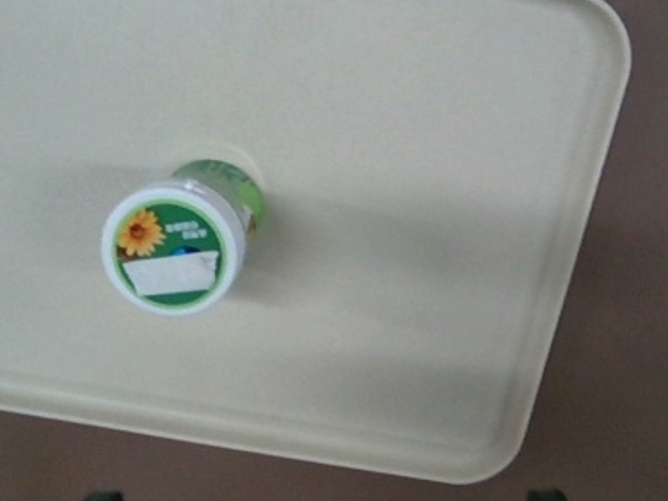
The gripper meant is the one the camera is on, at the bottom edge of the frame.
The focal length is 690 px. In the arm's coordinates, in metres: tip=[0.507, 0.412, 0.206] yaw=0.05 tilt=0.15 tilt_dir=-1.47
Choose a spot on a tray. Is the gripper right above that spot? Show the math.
Tray: pixel (400, 80)
Spot straight below the gripper: (351, 250)
Gap right in the picture ≈ 0.026 m
Gap up in the picture ≈ 0.087 m
Picture right, in the arm's axes = (cos(yaw), sin(yaw)) = (cos(0.05), sin(0.05)) = (0.999, 0.050)
Picture up, in the arm's axes = (-sin(yaw), cos(yaw)) = (-0.050, 0.999)
Move = gap right × picture right + gap up × picture up = 0.026 × (0.999, 0.050) + 0.087 × (-0.050, 0.999) = (0.022, 0.088) m
Goal = tip + move = (0.507, 0.412) + (0.022, 0.088) = (0.529, 0.500) m
Length of the move = √(0.022² + 0.088²) = 0.091 m
Lined up (within 0.02 m)? 0.091 ≥ 0.02, so no
